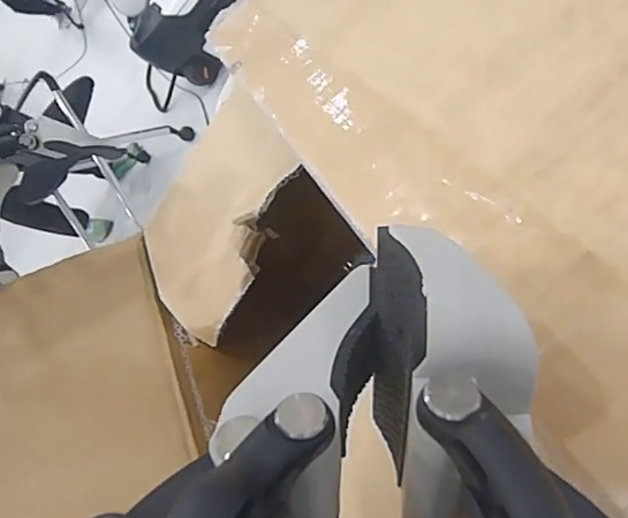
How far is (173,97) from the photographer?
8.475ft

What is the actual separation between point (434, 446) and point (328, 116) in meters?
0.154

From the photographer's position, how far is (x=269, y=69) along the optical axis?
0.249 meters

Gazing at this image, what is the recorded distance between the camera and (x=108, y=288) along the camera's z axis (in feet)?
1.044

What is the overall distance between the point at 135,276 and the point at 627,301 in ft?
0.862

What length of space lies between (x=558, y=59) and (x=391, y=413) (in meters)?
0.118

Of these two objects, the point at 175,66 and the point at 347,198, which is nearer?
the point at 347,198

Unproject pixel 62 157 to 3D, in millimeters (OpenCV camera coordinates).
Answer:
(-155, -61, 359)

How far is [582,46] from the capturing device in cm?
15.5

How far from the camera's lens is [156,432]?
0.241 metres

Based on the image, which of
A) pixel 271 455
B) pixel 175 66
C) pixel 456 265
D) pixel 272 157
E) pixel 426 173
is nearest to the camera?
pixel 271 455

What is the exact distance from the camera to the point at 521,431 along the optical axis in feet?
0.284

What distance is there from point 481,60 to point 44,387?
24.8 centimetres

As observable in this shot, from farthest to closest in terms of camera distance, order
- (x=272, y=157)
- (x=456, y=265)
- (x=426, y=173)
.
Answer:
1. (x=272, y=157)
2. (x=426, y=173)
3. (x=456, y=265)

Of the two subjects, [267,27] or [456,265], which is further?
[267,27]

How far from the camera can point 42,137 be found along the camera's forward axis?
344mm

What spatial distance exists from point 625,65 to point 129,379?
0.238 m

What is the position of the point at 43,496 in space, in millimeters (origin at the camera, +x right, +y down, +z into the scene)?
(-113, 99, 238)

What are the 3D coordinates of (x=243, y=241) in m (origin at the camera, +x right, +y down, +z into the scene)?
(-0.033, -0.007, 0.253)

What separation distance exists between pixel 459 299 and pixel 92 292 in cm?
26.8

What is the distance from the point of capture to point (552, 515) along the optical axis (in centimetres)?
6.5

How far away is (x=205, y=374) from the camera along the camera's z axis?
26.8 centimetres
